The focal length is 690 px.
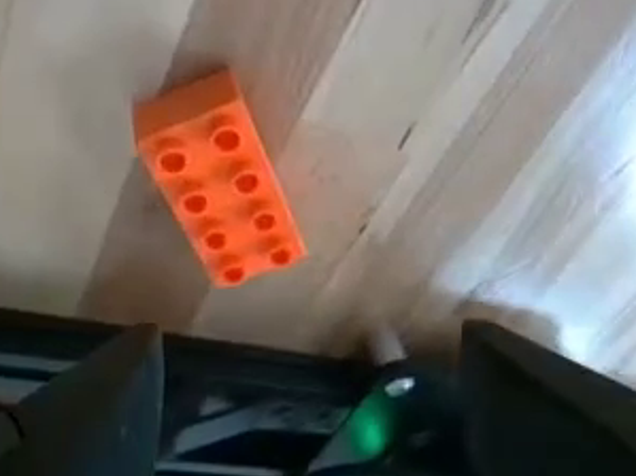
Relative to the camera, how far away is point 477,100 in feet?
0.766

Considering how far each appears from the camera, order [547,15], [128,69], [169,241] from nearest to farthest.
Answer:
[128,69], [547,15], [169,241]

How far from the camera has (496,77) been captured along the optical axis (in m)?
0.229

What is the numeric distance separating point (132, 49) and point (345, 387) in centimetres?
17.1

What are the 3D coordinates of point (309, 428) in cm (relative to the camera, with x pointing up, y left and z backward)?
(-8.3, 0.4, -30.1)

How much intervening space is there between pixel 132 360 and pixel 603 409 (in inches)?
2.21

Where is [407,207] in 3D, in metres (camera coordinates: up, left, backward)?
(0.011, -0.032, -0.259)

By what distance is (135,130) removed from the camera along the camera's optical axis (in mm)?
195

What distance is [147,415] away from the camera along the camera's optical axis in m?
0.094

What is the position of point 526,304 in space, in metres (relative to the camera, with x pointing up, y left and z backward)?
(-0.030, -0.091, -0.315)

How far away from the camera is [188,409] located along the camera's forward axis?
27.6 cm

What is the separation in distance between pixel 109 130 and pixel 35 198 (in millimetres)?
36

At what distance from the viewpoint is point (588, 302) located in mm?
326

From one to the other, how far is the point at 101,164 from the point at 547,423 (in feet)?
0.558

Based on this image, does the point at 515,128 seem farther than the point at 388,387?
No

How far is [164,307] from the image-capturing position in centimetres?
26.5

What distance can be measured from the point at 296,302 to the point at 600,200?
0.126 meters

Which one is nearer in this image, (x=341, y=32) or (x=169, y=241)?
(x=341, y=32)

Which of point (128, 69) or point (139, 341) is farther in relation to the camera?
point (128, 69)

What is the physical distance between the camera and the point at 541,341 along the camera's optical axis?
336 mm

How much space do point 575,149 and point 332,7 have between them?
11.3 centimetres

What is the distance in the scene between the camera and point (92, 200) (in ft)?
0.734

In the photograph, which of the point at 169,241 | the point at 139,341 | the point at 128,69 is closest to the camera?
the point at 139,341
